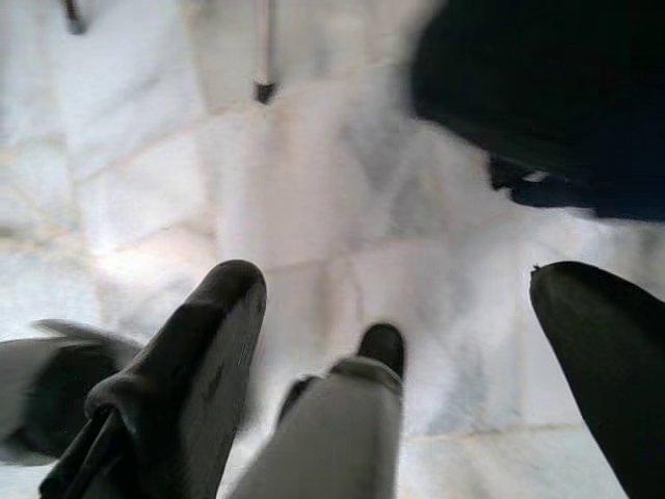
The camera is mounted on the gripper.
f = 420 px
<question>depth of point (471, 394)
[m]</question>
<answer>0.584 meters.</answer>
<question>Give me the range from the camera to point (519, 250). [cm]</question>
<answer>57.3 centimeters.</answer>
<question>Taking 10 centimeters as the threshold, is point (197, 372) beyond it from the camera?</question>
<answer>No.</answer>
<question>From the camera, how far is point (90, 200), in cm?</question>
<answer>73.6 centimeters.</answer>
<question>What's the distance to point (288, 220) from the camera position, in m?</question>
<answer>0.648 meters.</answer>
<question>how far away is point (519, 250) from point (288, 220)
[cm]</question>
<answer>33.6 centimeters.</answer>
